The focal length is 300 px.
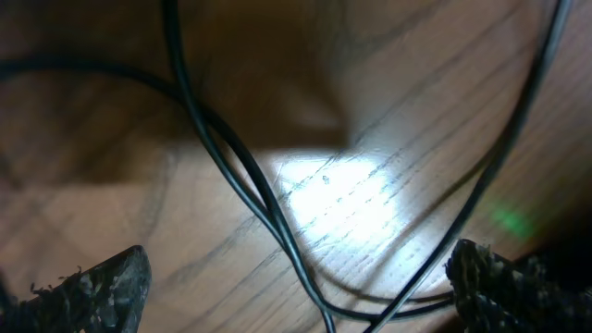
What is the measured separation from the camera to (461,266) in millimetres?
89

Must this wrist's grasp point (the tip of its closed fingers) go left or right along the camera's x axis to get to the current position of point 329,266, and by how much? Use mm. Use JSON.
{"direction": "right", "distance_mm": 19}

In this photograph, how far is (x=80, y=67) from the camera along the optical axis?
0.114m

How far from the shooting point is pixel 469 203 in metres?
0.155

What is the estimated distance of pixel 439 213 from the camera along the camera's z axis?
0.155 m

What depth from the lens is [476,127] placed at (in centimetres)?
14.1

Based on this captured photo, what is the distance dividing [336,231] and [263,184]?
0.046 metres

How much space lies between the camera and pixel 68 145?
12.3 centimetres

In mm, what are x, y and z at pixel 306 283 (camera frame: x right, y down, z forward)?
(7, 62, 157)

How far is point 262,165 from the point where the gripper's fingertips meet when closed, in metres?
0.055

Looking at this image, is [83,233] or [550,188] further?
[550,188]

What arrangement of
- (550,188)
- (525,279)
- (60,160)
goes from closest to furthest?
1. (525,279)
2. (60,160)
3. (550,188)

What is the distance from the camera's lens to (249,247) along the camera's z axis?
0.487 ft

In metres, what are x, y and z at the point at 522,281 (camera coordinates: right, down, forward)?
(0.053, 0.027, 0.068)

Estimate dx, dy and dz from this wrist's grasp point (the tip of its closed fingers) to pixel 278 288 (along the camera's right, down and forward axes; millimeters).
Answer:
(-7, 30, 64)

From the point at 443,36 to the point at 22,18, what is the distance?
0.161 m

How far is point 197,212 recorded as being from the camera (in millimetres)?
139

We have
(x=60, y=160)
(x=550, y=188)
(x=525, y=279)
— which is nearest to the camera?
(x=525, y=279)

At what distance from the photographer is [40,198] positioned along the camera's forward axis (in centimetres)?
12.8

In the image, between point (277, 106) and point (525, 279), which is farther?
point (277, 106)

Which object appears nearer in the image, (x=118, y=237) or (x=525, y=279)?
(x=525, y=279)

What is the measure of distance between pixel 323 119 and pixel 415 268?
10.0 centimetres

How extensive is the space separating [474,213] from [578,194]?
6.0cm

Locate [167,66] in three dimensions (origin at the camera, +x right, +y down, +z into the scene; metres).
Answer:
(-0.049, -0.039, 0.117)

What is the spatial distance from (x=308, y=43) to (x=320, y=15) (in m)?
0.011

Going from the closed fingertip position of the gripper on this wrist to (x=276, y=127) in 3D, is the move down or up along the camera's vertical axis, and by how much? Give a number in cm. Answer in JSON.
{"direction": "up", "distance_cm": 5.1}

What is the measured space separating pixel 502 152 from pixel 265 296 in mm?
142
